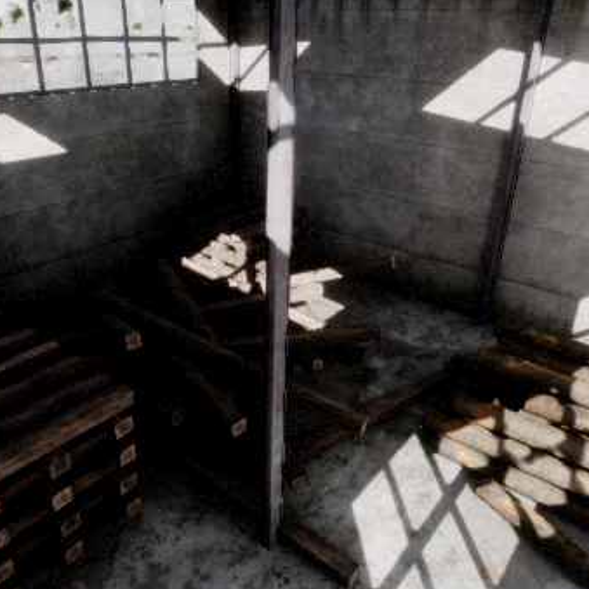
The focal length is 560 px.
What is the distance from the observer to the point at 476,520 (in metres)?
8.01

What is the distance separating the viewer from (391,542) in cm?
762

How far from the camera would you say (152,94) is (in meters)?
13.3

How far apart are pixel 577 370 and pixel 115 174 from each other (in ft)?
34.6

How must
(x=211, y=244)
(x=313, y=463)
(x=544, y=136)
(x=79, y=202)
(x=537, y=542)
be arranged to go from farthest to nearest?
(x=211, y=244) → (x=79, y=202) → (x=544, y=136) → (x=313, y=463) → (x=537, y=542)

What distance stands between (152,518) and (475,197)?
9.15m

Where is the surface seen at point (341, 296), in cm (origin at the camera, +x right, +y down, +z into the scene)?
(118, 1, 1416)

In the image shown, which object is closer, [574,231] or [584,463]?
[584,463]

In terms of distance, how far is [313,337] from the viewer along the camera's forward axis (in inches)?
387

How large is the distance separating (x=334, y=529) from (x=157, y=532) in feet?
7.89

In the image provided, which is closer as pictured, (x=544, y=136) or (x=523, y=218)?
(x=544, y=136)

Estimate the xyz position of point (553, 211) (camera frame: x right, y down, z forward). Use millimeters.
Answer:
(5284, -1735, 11419)

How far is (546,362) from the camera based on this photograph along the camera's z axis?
27.7ft

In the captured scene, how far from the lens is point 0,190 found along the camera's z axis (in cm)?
1111

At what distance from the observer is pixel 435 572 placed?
23.8 feet

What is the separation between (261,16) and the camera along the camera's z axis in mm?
14034

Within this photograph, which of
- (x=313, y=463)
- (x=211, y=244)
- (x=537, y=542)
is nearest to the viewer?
(x=537, y=542)

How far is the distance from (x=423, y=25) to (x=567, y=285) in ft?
20.7

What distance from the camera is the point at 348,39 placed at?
1281 centimetres

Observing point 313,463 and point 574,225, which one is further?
point 574,225

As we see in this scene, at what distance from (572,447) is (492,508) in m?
1.43

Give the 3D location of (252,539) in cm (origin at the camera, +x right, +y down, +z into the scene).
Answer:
(-56, 326, 757)

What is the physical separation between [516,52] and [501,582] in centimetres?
926
